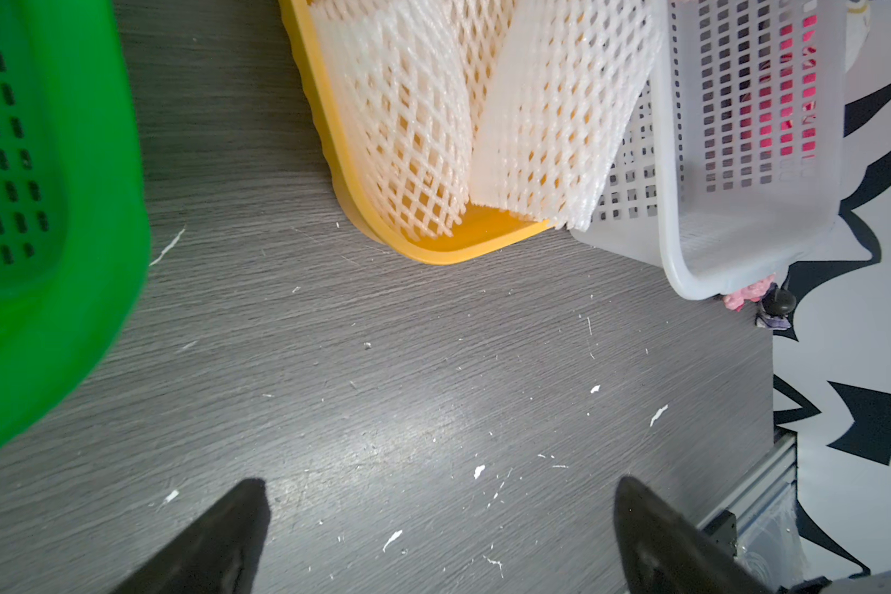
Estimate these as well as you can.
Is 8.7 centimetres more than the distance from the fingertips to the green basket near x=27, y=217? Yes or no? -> No.
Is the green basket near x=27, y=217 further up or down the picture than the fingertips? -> Up.
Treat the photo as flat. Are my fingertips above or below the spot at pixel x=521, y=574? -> Above.
